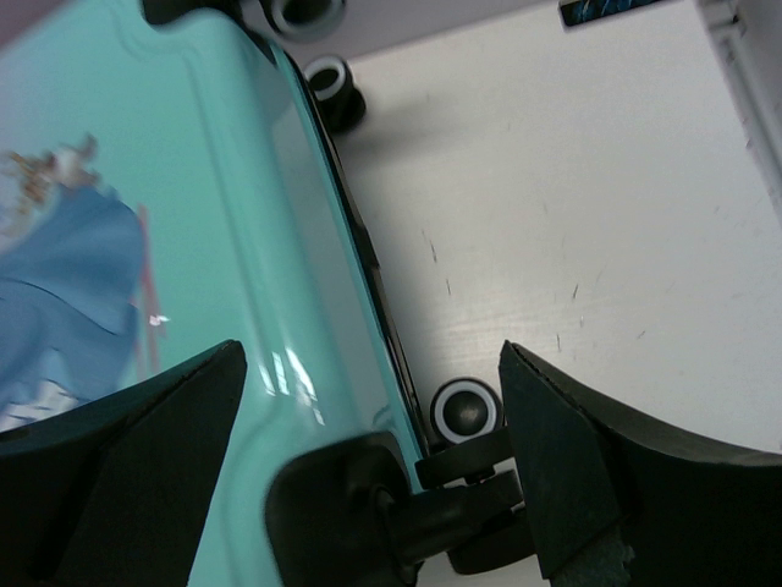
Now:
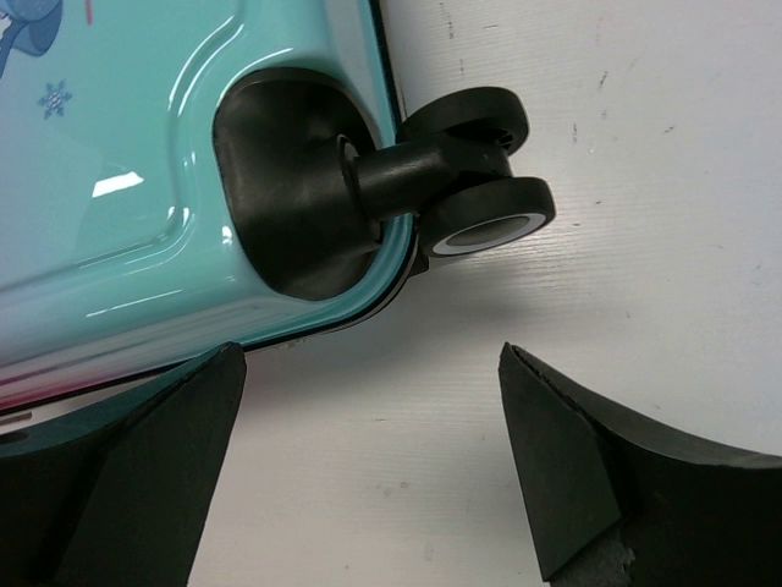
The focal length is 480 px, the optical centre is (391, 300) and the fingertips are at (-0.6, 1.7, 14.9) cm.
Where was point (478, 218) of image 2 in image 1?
[498, 555]
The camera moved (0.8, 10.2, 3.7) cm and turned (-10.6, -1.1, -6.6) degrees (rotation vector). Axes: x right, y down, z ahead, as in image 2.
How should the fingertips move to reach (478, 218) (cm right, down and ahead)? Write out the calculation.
Match in image 1: (498, 555)
Lens distortion: small
Corrected for the turn = (498, 555) rotated by (10.6, 1.1, 6.6) degrees = (476, 461)
Parallax in y = 461 − 218 = 243 px
Pixels from centre = 461 − 300 = 161 px
Depth = (focal length × move down − pixels from centre × move ahead) / parallax = (480 × 10.2 − 161 × 3.7) / 243 = (4896 − 595.7) / 243 = 4300.3 / 243 = 17.7 cm
Right of the camera = (x − centre x) × depth / focal length = (478 − 391) × 17.7 / 480 = 3.2 cm
Down from the camera = (y − centre y) × depth / focal length = (218 − 300) × 17.7 / 480 = -3.0 cm
From the fingertips = (right, down, depth) − fingertips = (3.2, -3.0, 17.7) − (-0.6, 1.7, 14.9) = (3.8, -4.7, 2.8) cm
Is that point where the fingertips would close? no
